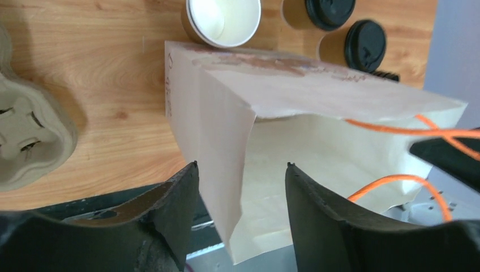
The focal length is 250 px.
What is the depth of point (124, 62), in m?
0.34
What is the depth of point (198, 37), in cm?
30.7
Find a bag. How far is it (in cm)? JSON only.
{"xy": [235, 127], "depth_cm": 13.7}
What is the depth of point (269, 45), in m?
0.43
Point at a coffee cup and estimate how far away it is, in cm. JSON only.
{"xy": [307, 14], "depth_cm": 35.6}
